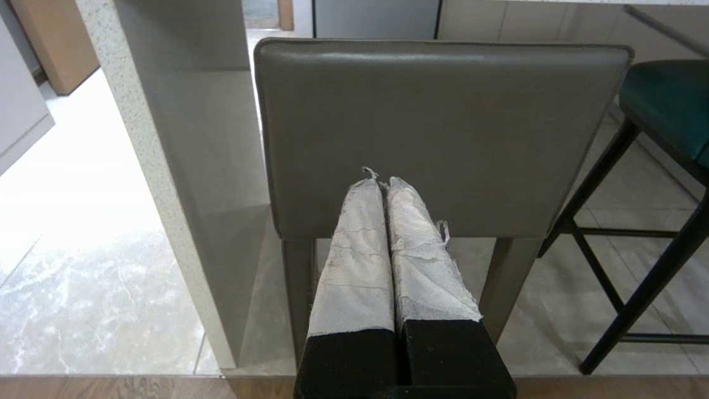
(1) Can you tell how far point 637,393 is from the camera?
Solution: 95.3 cm
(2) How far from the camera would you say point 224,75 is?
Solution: 85.3 cm
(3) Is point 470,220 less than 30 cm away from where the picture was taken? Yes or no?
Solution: no
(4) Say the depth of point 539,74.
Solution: 41.0 cm
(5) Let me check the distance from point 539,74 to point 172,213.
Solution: 53.4 cm
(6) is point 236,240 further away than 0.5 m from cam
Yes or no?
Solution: yes
